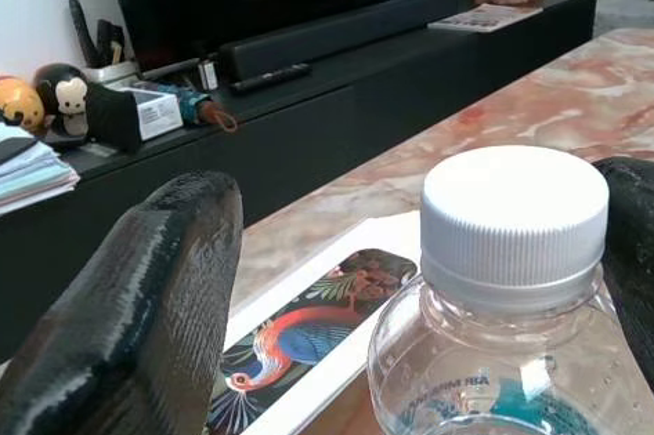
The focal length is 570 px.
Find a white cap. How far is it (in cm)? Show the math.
Location: (515, 214)
Opposite edges: (422, 229), (604, 229)
Span in pixels = 604 - 422 = 182 px
Physical span ≈ 2.5 cm
Distance = focal length · physical span / span in pixels = 570 · 2.5 / 182 = 7.8 cm
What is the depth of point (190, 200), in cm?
7.9
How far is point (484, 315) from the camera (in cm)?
8.3
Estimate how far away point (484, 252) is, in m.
0.076
